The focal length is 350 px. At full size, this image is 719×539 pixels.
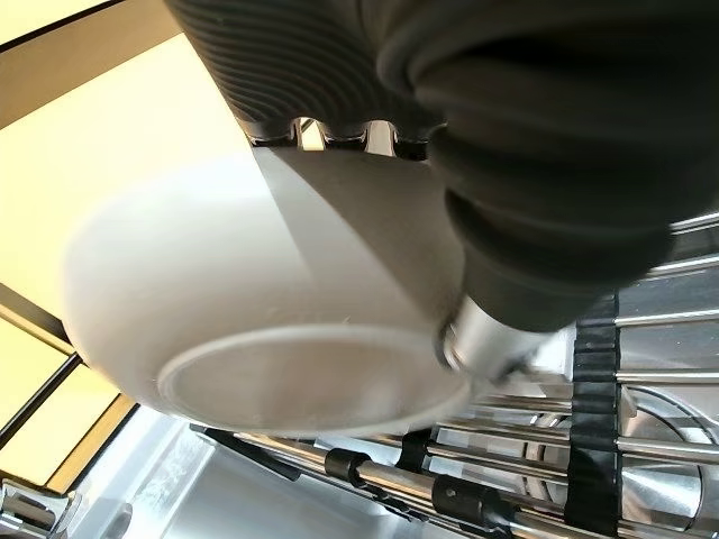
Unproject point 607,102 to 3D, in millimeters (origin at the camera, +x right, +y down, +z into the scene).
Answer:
(28, -21, 40)

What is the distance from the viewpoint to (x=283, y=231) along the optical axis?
0.09m

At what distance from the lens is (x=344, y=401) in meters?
0.13

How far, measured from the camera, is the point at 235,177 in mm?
88

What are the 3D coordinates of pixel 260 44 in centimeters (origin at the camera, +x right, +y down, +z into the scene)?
(-1.9, -4.4, 6.3)

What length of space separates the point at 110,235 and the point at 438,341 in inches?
3.61

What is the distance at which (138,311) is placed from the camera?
9.6cm

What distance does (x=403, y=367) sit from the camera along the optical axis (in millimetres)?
110

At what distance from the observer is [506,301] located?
0.07 meters

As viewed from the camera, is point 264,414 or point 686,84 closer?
point 686,84

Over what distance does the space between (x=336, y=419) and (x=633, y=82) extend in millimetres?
135

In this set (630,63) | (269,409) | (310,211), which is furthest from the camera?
(269,409)

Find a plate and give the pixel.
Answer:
(257,326)

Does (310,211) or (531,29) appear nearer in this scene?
(531,29)

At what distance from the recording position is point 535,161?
0.05 meters

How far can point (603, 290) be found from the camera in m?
0.06

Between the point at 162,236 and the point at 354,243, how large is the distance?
0.05 metres

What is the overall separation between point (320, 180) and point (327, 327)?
37 millimetres
